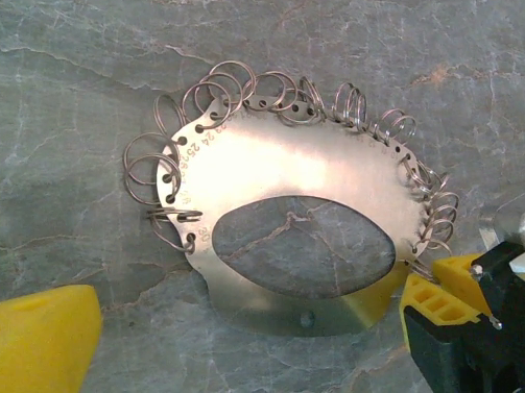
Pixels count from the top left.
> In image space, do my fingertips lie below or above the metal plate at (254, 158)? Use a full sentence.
The fingertips appear below the metal plate at (254, 158) in the picture.
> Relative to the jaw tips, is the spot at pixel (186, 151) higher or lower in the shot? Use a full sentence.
In the shot, the spot at pixel (186, 151) appears higher than the jaw tips.
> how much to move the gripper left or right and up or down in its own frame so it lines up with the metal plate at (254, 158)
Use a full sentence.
The sideways and vertical offset from the gripper's axis to the metal plate at (254, 158) is 2.3 centimeters to the left and 2.4 centimeters down.
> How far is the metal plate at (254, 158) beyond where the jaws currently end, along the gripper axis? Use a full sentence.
The approach-axis offset between the TCP and the metal plate at (254, 158) is 11.2 centimeters.
